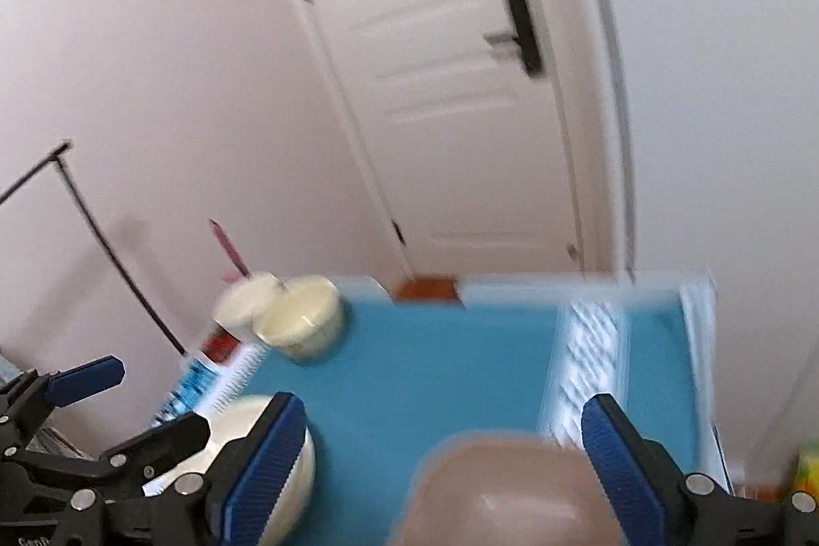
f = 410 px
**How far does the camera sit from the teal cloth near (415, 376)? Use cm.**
43.6 cm.

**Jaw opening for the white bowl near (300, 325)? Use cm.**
11.0 cm.

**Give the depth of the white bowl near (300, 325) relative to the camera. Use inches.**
19.6 in.

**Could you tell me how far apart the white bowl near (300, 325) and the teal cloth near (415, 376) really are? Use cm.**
16.9 cm.

